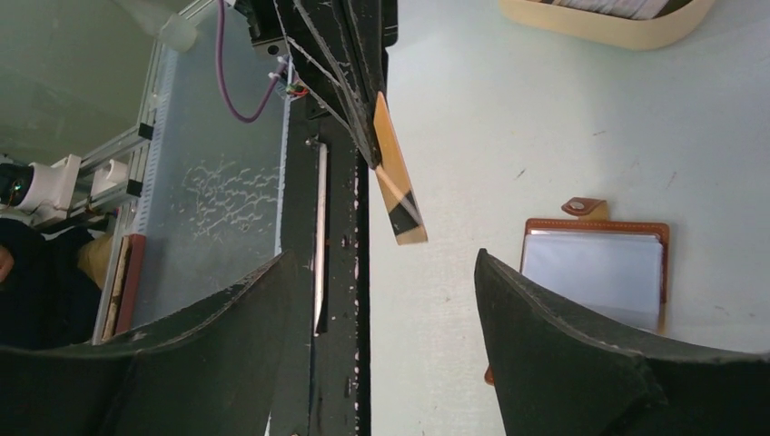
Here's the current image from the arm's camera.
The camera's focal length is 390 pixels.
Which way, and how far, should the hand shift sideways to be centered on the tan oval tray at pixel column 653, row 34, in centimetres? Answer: 20.7 cm to the right, roughly.
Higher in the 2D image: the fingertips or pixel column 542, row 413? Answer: The fingertips are higher in the 2D image.
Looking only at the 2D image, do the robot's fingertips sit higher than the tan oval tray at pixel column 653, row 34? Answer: No.
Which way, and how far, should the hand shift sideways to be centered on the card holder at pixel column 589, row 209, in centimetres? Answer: 15.2 cm to the right, roughly.
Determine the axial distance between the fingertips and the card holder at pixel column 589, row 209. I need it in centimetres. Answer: 10.7 cm ahead.
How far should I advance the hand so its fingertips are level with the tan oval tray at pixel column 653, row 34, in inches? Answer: 8.6 in in the pointing direction.
